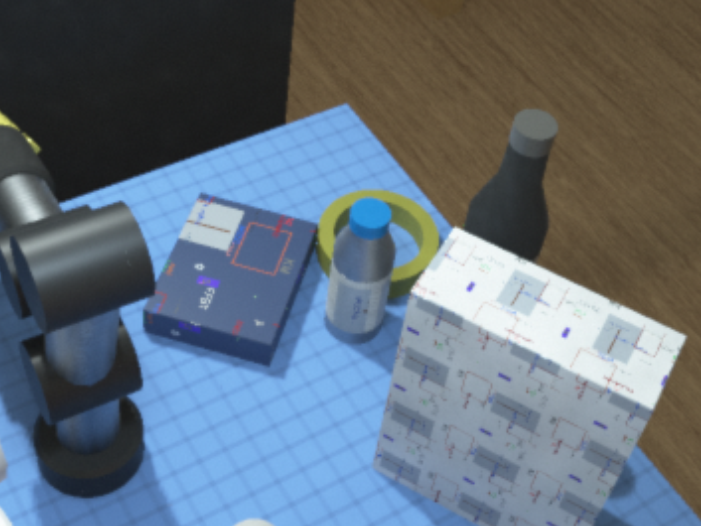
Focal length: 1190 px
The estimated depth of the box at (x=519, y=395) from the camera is 0.74 metres.
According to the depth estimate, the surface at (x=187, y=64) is 1.16 metres from the camera.
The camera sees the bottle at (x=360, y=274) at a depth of 0.89 metres.
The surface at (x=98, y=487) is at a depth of 0.83 metres.
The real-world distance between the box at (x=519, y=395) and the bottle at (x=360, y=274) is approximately 0.19 metres.
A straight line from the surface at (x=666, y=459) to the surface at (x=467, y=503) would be 1.23 metres long.
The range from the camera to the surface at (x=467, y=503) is 0.85 metres.
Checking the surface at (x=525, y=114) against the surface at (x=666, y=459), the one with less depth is the surface at (x=525, y=114).
